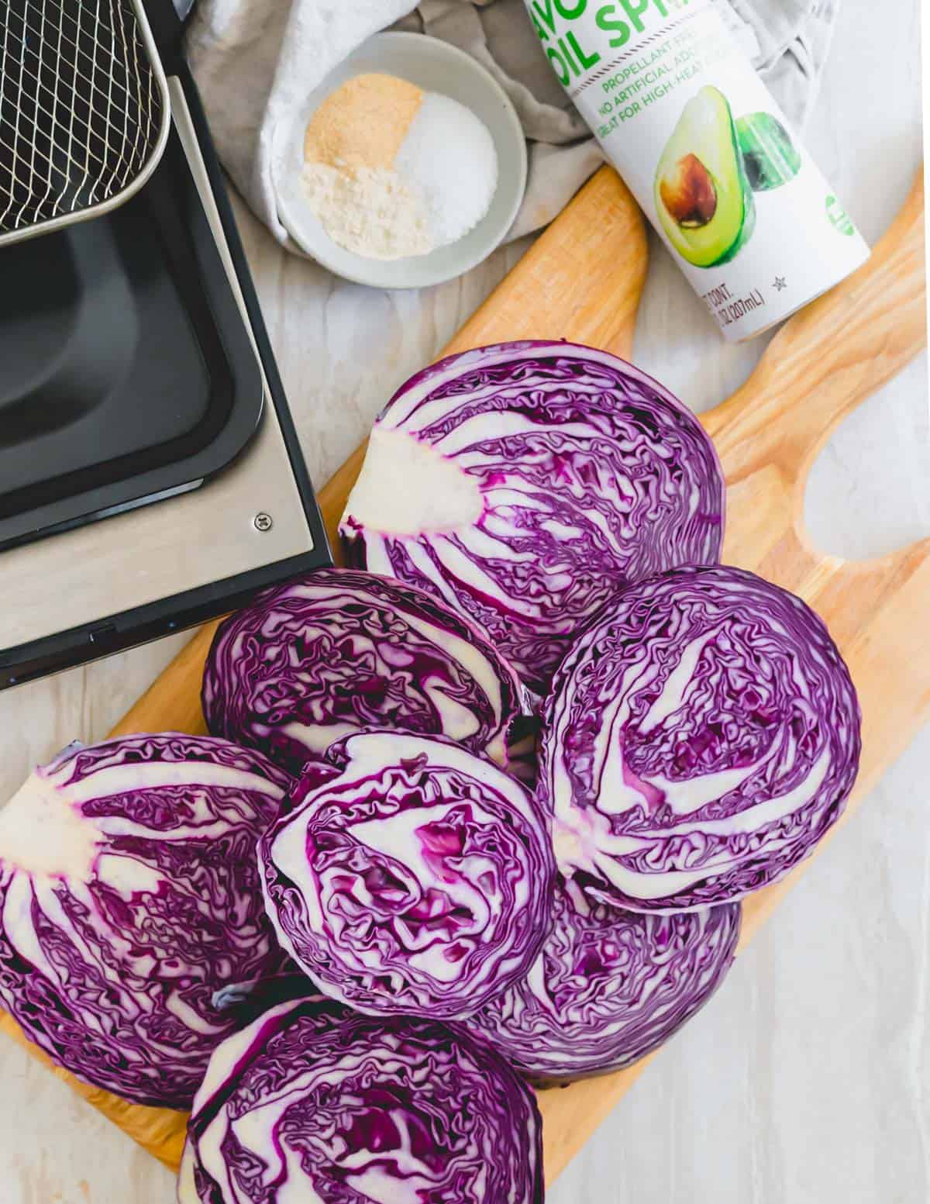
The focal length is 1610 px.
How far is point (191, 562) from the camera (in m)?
0.494
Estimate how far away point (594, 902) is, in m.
0.535
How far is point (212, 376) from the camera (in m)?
0.485
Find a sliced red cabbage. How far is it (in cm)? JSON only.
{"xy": [535, 490], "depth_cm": 54.0}
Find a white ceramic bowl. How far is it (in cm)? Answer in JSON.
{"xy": [428, 77], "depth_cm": 59.0}
